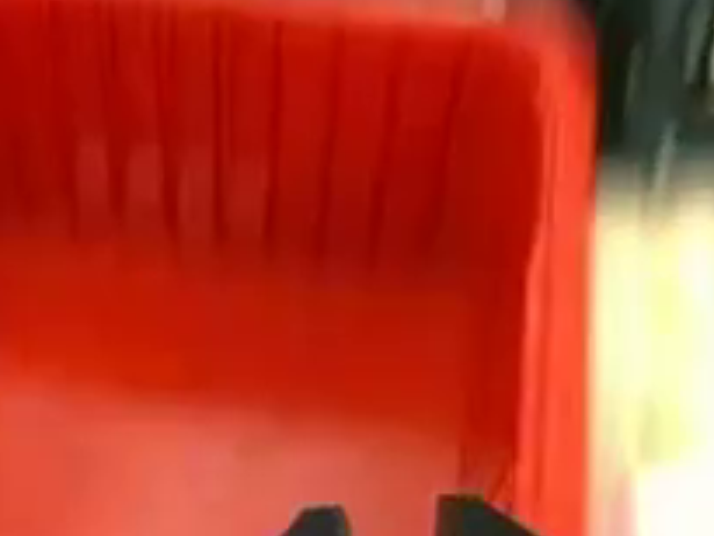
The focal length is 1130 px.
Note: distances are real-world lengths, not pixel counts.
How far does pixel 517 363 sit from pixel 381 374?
212mm

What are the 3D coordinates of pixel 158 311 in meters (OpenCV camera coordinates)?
(-0.124, 0.028, 0.698)

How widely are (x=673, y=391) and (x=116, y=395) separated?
331 mm

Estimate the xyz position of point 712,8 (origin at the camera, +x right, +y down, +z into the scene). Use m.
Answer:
(0.171, -0.124, 0.566)

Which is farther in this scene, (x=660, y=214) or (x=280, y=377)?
(x=660, y=214)

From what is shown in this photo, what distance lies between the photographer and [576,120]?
54.5cm

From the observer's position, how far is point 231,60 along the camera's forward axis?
0.61 meters

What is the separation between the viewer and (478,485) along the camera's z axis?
0.56 meters

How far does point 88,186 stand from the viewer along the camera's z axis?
69.7cm

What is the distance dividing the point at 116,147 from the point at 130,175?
0.02 m

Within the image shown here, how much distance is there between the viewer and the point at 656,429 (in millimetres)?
662

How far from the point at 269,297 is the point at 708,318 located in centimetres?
27.5

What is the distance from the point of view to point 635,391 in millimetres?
679

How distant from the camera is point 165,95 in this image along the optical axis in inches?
25.02

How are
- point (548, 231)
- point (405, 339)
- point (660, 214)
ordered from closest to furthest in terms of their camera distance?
point (548, 231) → point (405, 339) → point (660, 214)

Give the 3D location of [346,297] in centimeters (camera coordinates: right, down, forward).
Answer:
(-0.8, 2.0, 71.3)

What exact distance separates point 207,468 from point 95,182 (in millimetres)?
193

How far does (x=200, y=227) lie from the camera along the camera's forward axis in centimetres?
70.9

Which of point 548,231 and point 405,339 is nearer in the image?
point 548,231

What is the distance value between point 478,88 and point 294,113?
0.338ft

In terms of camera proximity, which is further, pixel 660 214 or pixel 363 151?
pixel 660 214

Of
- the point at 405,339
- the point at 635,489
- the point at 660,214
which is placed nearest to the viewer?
the point at 635,489

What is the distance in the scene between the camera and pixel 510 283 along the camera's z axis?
0.55m
